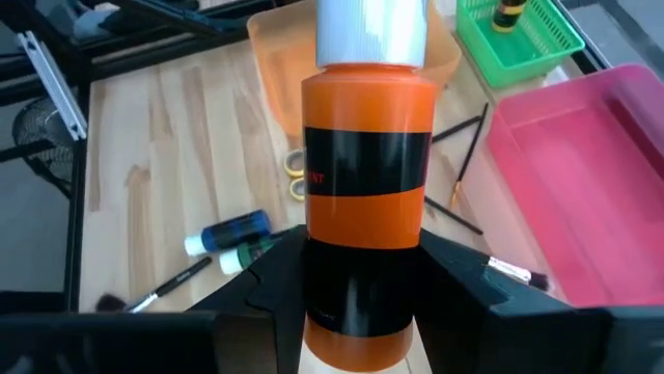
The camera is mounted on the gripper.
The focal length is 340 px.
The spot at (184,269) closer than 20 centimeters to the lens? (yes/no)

no

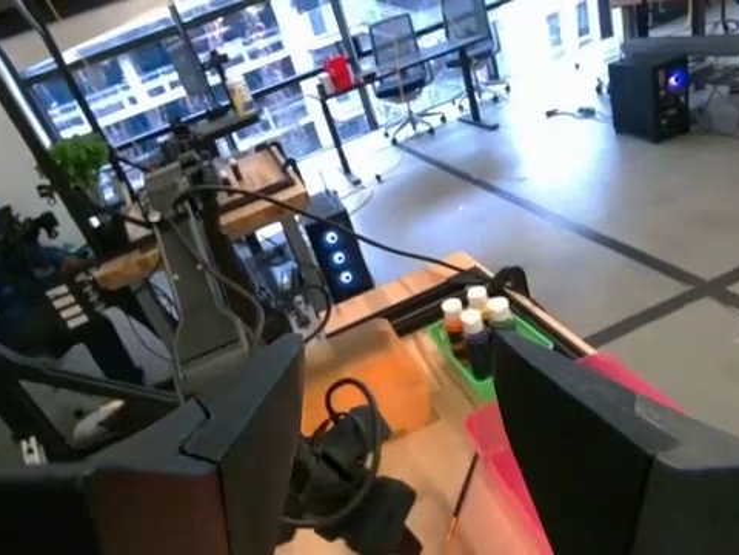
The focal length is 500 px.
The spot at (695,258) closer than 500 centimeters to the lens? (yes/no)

yes

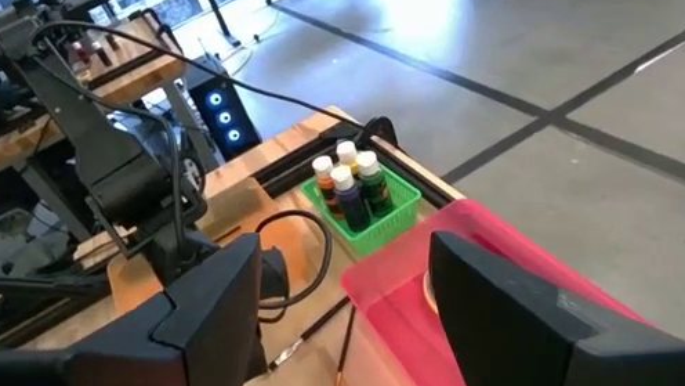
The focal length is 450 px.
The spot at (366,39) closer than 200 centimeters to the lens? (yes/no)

no

